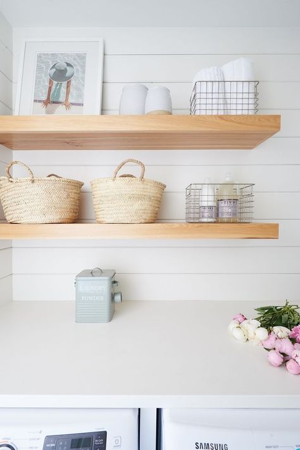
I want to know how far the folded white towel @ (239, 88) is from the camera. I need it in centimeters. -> 149.4 cm
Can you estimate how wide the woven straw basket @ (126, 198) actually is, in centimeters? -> 30.0 cm
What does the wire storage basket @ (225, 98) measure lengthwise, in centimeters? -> 30.6 cm
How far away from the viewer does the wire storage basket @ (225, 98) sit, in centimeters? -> 150.0 cm
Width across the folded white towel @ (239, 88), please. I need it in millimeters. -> 135 mm
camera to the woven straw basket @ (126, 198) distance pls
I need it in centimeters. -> 143.5 cm
